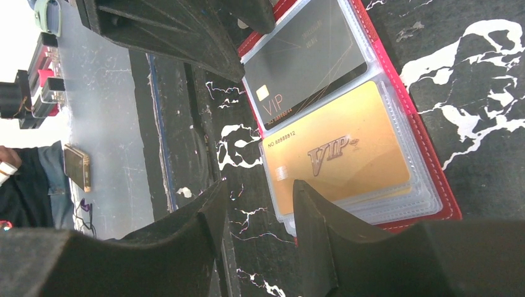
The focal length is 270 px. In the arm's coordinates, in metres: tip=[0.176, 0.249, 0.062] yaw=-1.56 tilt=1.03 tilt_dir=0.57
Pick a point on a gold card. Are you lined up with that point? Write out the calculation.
Gold card: at (336, 150)
Spot straight below the gripper: (291, 178)
Offset right in the image ≈ 0.032 m
Offset up in the image ≈ 0.020 m
Image right, in the arm's axes = (cos(yaw), sin(yaw)) = (cos(-1.56), sin(-1.56)) = (0.011, -1.000)
Image up, in the arm's axes = (-sin(yaw), cos(yaw)) = (1.000, 0.011)
Move = offset right × image right + offset up × image up = 0.032 × (0.011, -1.000) + 0.020 × (1.000, 0.011) = (0.020, -0.032) m
New position = tip + move = (0.176, 0.249) + (0.020, -0.032) = (0.196, 0.217) m
Distance to move = √(0.020² + (-0.032)²) = 0.038 m
Lined up (within 0.02 m)? 0.038 ≥ 0.02, so no
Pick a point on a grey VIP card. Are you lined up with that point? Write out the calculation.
Grey VIP card: at (309, 60)
Spot straight below the gripper: (291, 178)
Offset right in the image ≈ 0.012 m
Offset up in the image ≈ 0.073 m
Image right, in the arm's axes = (cos(yaw), sin(yaw)) = (cos(-1.56), sin(-1.56)) = (0.011, -1.000)
Image up, in the arm's axes = (-sin(yaw), cos(yaw)) = (1.000, 0.011)
Move = offset right × image right + offset up × image up = 0.012 × (0.011, -1.000) + 0.073 × (1.000, 0.011) = (0.073, -0.011) m
New position = tip + move = (0.176, 0.249) + (0.073, -0.011) = (0.249, 0.238) m
Distance to move = √(0.073² + (-0.011)²) = 0.074 m
Lined up (within 0.02 m)? 0.074 ≥ 0.02, so no
